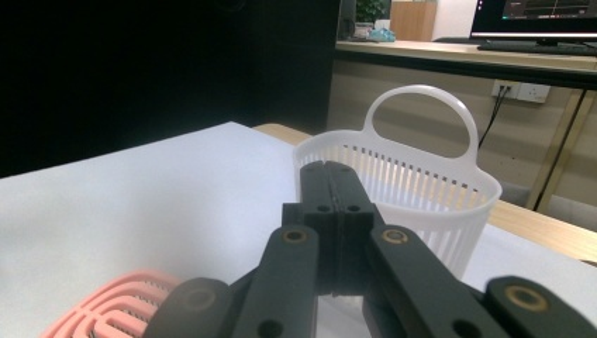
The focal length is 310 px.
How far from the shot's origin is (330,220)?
0.08 m

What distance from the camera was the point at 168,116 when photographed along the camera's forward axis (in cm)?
98.0

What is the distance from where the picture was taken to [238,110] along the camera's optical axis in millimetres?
1164

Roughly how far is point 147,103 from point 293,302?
1.01 metres

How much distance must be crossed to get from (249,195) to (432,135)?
1303 mm

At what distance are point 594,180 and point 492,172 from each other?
0.32 metres

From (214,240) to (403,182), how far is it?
0.571 ft

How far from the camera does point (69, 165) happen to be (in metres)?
0.42

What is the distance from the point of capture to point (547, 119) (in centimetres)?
112.2

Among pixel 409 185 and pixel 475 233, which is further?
pixel 409 185

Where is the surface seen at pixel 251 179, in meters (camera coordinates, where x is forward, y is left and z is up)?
(0.386, 0.059, -0.014)

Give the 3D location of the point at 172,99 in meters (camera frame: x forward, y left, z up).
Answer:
(0.975, 0.401, 0.221)

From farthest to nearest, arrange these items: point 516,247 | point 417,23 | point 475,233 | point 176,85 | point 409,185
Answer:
point 417,23 → point 176,85 → point 516,247 → point 409,185 → point 475,233

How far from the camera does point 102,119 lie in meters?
0.85

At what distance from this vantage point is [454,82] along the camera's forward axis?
129.5 centimetres

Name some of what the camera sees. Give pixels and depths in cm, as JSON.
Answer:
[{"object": "white slatted basket", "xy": [423, 193], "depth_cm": 23.8}]

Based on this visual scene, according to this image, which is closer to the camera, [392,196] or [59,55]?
[392,196]

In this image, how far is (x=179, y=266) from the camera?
9.88 inches
